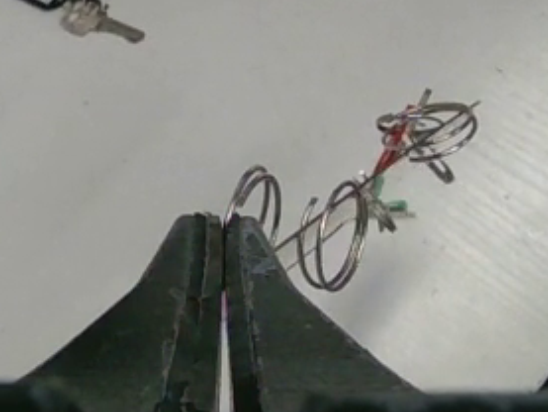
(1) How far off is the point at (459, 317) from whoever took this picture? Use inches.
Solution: 16.8
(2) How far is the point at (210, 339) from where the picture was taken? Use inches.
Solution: 3.7
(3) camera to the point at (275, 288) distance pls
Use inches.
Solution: 4.3
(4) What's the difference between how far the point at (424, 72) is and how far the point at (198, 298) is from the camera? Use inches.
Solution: 13.7
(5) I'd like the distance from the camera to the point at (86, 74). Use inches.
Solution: 19.1
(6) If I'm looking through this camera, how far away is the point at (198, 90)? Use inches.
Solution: 18.5
